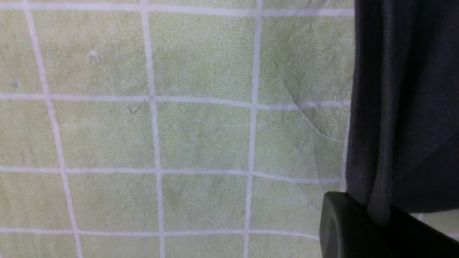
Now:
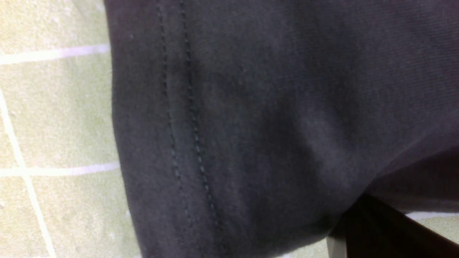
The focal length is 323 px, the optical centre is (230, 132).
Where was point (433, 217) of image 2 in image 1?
out of view
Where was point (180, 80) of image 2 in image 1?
out of view
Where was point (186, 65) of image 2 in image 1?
out of view
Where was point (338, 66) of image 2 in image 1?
out of view
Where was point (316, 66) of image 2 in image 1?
out of view
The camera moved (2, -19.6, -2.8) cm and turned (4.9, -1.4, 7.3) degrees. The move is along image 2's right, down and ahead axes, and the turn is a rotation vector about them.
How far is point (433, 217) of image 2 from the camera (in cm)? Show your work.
Match in image 1: out of view, so can't triangulate
Depth by eye ≈ 12.4 cm
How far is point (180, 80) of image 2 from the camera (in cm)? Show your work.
Match in image 1: out of view, so can't triangulate
Depth by eye ≈ 10.2 cm
